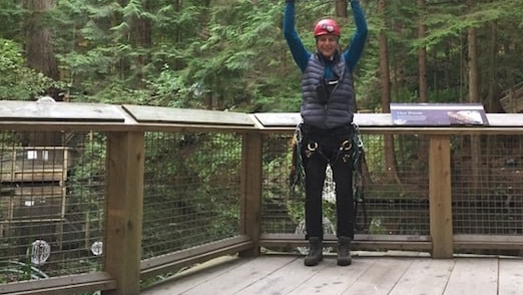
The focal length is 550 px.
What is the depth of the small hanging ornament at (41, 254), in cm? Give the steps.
Endpoints: (40, 239), (40, 266)
Real span: about 14.6 cm
Span in the image = 266 - 239 = 27 px
Depth = focal length * real span / span in the image = 550 * 14.6 / 27 = 297.4 cm
